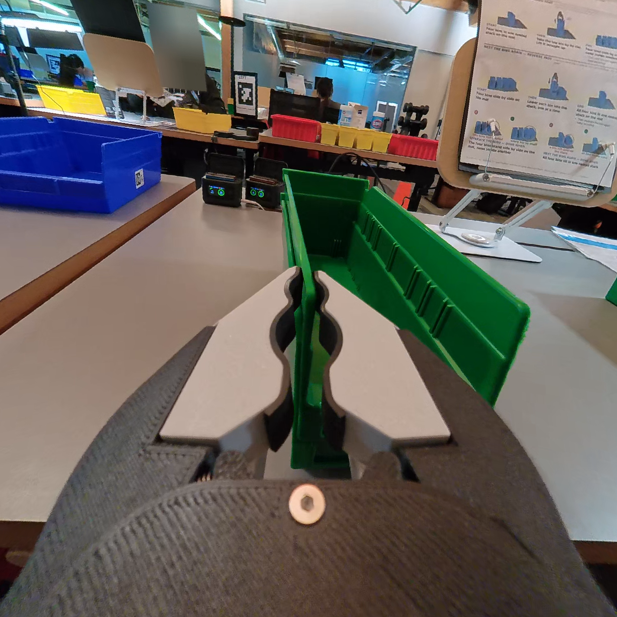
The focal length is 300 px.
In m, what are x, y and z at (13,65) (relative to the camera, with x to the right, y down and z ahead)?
(-1.403, -1.164, 1.407)

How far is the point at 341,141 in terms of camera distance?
171.8cm

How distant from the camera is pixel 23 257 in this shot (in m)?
0.335

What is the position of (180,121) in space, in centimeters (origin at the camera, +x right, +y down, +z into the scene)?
(-73.1, -107.3, 168.2)

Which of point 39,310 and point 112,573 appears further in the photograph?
point 39,310

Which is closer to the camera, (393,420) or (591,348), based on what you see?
(393,420)

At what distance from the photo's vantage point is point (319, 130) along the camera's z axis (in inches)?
68.21

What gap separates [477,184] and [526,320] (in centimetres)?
47.5

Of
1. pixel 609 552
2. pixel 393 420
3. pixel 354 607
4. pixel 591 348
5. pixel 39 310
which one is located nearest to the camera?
pixel 354 607

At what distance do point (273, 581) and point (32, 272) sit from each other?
399 mm

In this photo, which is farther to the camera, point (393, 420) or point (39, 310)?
point (39, 310)

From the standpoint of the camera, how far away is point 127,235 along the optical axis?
46.3cm

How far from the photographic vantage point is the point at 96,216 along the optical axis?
0.461 meters

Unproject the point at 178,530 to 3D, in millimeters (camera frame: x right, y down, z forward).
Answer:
(-20, 35, 48)

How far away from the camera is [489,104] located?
0.479 m

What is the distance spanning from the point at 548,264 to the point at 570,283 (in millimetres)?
94

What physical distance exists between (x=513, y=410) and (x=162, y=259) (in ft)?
1.385

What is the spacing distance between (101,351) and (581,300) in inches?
25.48

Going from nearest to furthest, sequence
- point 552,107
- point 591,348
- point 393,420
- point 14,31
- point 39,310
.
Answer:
point 393,420, point 39,310, point 591,348, point 552,107, point 14,31

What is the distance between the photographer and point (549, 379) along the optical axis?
29.9cm

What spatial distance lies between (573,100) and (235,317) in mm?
702

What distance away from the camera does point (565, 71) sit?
1.580 feet

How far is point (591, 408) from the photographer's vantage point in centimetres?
27.2
